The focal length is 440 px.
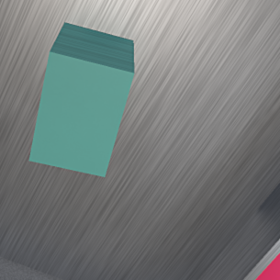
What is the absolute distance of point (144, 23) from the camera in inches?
7.79

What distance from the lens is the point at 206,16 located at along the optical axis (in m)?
0.197

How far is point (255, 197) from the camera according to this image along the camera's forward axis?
246 mm

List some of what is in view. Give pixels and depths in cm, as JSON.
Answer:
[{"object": "tray", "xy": [214, 109], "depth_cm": 21.9}, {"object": "block", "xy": [83, 99], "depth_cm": 16.9}]

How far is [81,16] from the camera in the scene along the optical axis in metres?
0.196
